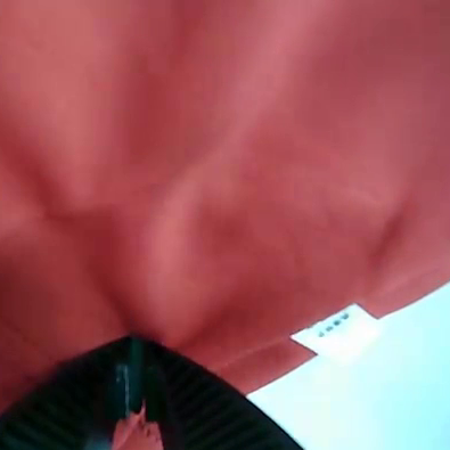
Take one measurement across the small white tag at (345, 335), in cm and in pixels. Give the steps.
True span ≈ 1.5 cm
Edge pixels: (314, 352), (376, 320)
Apparent span = sqrt((376 - 314)^2 + (352 - 320)^2) = 70 px
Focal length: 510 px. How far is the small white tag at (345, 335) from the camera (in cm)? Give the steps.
Depth = focal length * true span / apparent span = 510 * 1.5 / 70 = 10.9 cm
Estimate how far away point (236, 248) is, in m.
0.119
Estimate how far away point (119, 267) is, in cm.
11.8
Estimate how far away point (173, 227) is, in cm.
11.4
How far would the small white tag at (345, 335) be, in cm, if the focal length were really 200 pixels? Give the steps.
Depth = focal length * true span / apparent span = 200 * 1.5 / 70 = 4.3 cm
